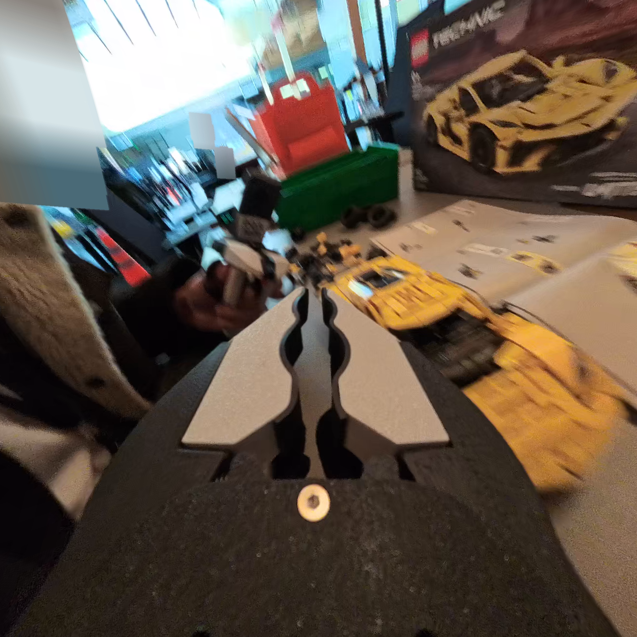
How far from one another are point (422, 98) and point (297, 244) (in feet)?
1.161

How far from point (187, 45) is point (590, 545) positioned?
6533mm

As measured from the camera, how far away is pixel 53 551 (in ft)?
0.611

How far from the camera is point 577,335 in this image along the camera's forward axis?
0.207m

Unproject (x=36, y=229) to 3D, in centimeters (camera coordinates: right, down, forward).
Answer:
(-22.7, -7.2, 21.6)

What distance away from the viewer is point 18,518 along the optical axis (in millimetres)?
174

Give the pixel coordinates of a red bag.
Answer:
(303, 127)

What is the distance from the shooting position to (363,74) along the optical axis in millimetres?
3054

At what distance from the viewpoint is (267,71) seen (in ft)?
15.394

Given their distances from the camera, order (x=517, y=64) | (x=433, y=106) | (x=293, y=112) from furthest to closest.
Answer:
(x=293, y=112), (x=433, y=106), (x=517, y=64)

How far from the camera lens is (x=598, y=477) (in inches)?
6.20

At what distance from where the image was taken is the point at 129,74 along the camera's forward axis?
4329mm

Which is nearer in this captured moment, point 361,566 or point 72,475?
point 361,566

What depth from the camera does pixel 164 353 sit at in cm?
39.0

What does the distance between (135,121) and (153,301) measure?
20.591ft

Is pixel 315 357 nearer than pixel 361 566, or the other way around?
pixel 361 566

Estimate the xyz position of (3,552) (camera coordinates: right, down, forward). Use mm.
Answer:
(-191, 142, 162)

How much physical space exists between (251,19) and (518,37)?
6129mm
